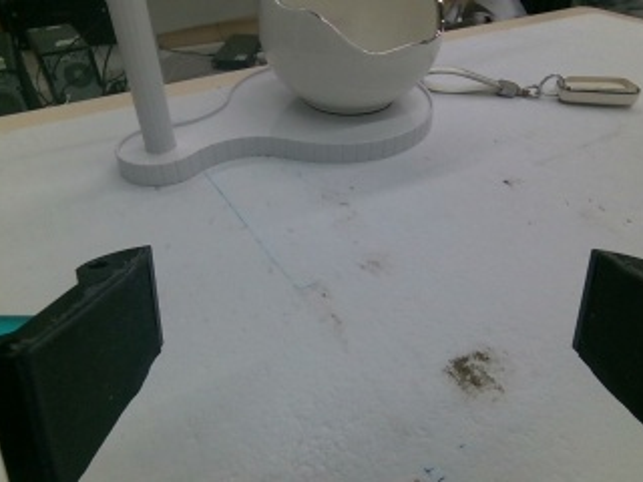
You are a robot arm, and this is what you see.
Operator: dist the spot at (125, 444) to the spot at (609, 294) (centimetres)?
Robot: 16.4 centimetres
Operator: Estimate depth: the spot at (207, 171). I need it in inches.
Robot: 11.8 inches
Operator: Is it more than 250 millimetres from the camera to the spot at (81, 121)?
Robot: yes
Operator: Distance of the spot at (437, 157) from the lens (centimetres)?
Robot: 31.9 centimetres
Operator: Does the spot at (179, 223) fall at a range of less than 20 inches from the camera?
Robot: yes
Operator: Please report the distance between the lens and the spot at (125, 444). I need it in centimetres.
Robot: 16.1 centimetres
